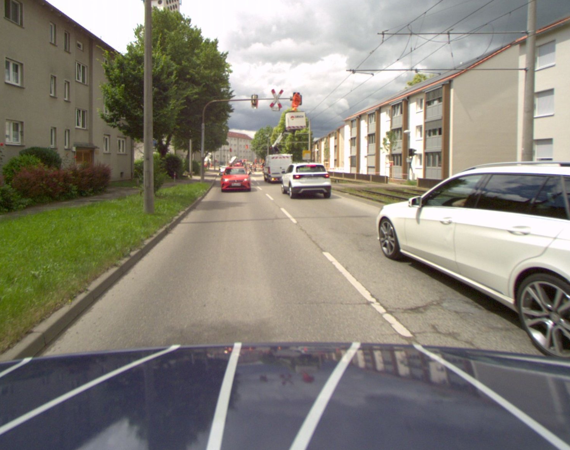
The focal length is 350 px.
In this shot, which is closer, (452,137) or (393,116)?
(452,137)

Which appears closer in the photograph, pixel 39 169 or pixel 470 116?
pixel 39 169

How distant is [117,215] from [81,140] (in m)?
12.9

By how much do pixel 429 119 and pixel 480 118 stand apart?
3894mm

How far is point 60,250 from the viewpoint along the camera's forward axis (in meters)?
5.63

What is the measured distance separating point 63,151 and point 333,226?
15100mm

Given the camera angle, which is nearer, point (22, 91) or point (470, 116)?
point (22, 91)

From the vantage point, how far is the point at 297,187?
1483 centimetres

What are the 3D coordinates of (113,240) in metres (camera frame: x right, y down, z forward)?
(-3.30, 0.30, 6.45)

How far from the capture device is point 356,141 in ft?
171

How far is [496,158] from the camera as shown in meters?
29.4

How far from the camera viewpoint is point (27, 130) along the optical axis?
13805 millimetres

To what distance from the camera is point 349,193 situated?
18.7m

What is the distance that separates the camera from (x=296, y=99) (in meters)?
22.0

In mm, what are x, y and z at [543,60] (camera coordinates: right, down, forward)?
(14251, -9276, 20459)

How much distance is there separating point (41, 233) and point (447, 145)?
96.1ft

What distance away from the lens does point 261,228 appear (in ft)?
29.7

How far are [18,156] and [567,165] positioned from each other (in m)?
26.5

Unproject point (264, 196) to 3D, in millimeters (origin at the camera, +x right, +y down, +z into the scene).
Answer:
(-1103, -1395, 17075)

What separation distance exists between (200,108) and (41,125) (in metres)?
15.3

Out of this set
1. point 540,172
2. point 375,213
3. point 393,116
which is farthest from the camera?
point 393,116

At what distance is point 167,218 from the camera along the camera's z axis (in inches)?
370

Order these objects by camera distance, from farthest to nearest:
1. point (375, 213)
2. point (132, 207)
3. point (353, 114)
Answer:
1. point (353, 114)
2. point (375, 213)
3. point (132, 207)
